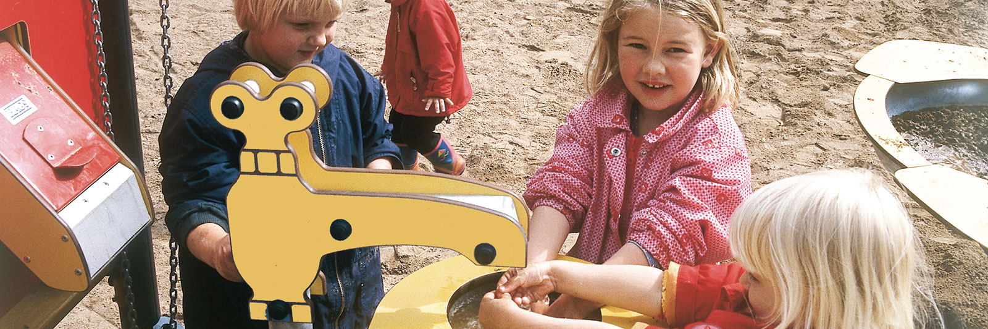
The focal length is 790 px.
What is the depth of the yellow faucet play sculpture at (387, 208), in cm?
89.8
